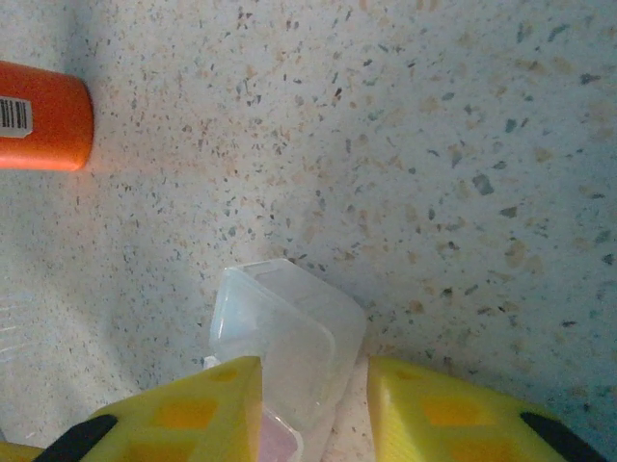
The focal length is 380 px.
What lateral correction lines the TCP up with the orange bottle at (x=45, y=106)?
left 129 millimeters
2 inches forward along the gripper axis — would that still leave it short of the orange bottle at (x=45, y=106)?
yep
